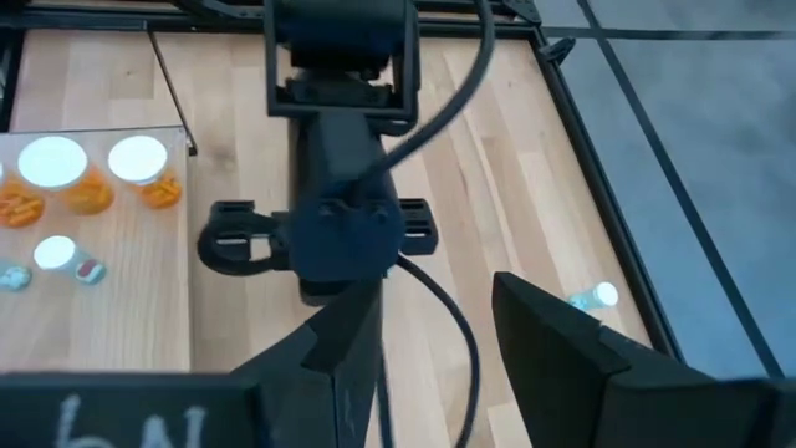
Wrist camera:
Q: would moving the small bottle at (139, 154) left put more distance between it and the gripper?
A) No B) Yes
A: B
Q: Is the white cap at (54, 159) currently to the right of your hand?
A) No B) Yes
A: A
